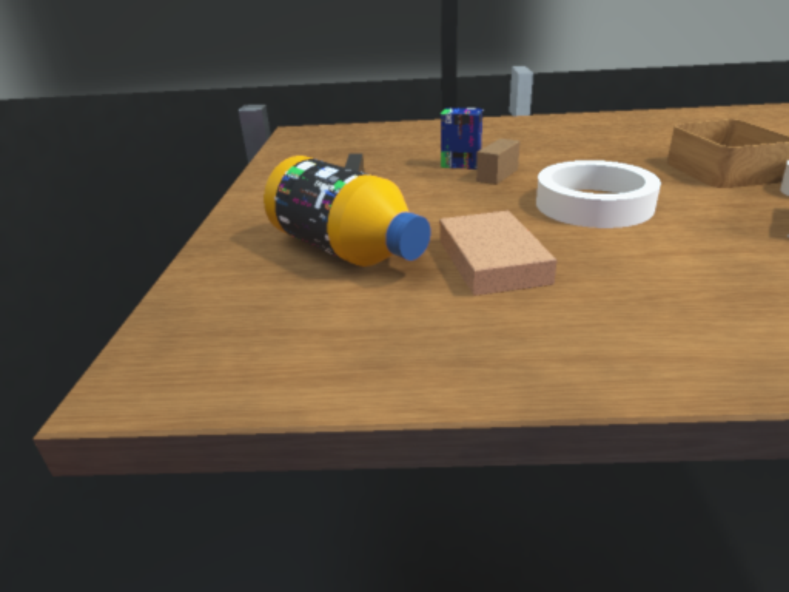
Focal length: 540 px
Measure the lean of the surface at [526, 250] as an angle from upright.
90°
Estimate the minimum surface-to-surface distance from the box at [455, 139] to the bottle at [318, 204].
0.165 m
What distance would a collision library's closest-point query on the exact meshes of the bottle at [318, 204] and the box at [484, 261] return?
0.021 m
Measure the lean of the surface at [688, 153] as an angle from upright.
0°
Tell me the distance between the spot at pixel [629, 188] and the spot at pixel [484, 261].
0.210 m
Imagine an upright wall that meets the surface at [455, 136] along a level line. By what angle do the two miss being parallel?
0°
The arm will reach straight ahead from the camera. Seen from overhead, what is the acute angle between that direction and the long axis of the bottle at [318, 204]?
44°
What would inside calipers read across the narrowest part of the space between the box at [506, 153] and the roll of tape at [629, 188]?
0.047 m
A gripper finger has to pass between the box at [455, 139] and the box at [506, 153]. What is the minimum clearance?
0.016 m
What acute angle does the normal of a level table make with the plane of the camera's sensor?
31°
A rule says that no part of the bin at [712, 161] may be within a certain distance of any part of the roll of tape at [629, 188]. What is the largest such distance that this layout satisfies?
0.072 m
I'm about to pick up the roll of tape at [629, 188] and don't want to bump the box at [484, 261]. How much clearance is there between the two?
0.049 m
